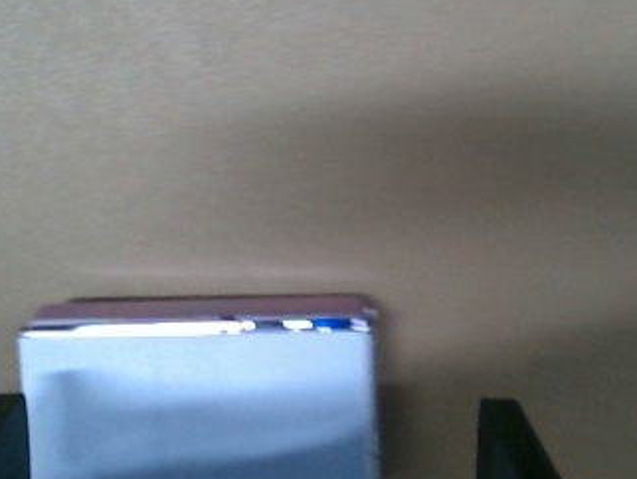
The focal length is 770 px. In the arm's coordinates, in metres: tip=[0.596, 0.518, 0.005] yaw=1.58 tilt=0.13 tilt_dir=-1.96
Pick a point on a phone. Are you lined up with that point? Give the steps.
Phone: at (202, 464)
Where the gripper would land: (261, 418)
Offset right in the image ≈ -0.011 m
Offset up in the image ≈ -0.006 m
Image right, in the arm's axes = (cos(yaw), sin(yaw)) = (cos(1.58), sin(1.58)) = (-0.009, 1.000)
Image up, in the arm's axes = (-sin(yaw), cos(yaw)) = (-1.000, -0.009)
Move = offset right * image right + offset up * image up = -0.011 * (-0.009, 1.000) + (-0.006) * (-1.000, -0.009) = (0.006, -0.011) m
New position = tip + move = (0.596, 0.518) + (0.006, -0.011) = (0.602, 0.507) m
Length of the move = sqrt(0.006^2 + (-0.011)^2) = 0.013 m
Lined up (within 0.02 m)? 0.013 < 0.02, so yes
